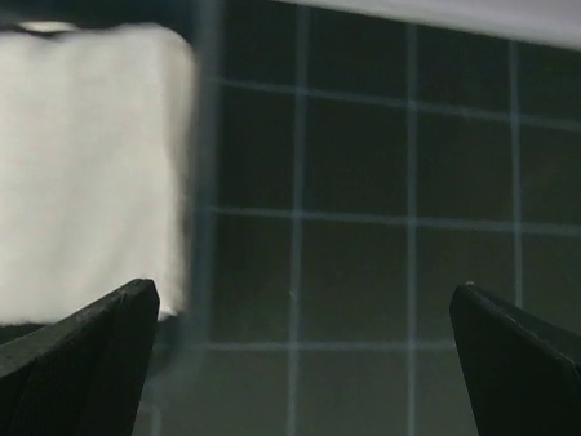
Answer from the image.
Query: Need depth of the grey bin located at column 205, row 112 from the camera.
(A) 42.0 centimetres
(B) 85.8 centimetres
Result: A
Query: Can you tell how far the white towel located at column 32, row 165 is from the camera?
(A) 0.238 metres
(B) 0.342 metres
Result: B
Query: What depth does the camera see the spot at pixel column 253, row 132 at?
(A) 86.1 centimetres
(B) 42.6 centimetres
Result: B
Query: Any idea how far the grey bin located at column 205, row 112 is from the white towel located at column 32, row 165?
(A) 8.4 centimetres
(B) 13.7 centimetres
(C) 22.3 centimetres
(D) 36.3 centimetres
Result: B
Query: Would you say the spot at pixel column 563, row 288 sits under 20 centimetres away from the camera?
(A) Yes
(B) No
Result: B
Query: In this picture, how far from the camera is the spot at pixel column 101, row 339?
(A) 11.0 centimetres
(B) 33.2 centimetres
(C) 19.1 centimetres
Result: A
